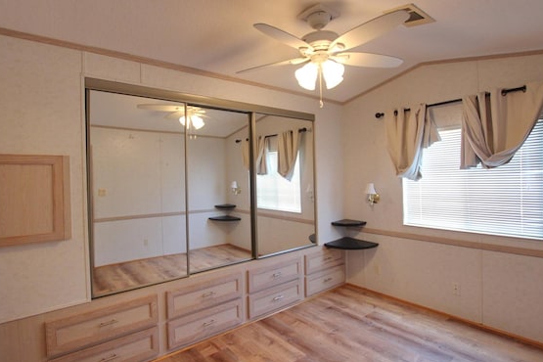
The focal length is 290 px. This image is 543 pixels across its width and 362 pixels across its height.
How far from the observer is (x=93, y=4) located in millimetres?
1709

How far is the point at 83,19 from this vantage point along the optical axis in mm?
1825

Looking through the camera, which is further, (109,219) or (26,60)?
(109,219)

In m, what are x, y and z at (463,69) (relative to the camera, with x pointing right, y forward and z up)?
(1.95, 3.08, 1.14)

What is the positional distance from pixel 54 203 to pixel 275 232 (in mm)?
2241

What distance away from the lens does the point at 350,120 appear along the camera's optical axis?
4147 millimetres

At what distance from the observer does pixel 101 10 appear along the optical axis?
1768 mm

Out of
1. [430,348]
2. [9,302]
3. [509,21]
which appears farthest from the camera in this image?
[430,348]

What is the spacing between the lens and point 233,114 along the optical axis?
10.4 ft

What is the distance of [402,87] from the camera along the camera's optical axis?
3541mm

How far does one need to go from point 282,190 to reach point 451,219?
1884 mm

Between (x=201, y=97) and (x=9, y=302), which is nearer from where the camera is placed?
(x=9, y=302)

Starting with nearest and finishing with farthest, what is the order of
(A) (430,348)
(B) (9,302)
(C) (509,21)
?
(B) (9,302)
(C) (509,21)
(A) (430,348)

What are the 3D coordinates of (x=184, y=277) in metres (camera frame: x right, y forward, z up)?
(-0.80, 2.65, -0.88)

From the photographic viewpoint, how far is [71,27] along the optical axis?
188cm

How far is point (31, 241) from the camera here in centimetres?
188

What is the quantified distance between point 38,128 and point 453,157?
3.77 m

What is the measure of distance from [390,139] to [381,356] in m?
2.29

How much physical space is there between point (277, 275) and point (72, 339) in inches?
78.0

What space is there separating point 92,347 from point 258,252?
170 centimetres

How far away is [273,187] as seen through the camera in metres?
3.56

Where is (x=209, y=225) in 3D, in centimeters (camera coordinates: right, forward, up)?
(-68, 315, -48)
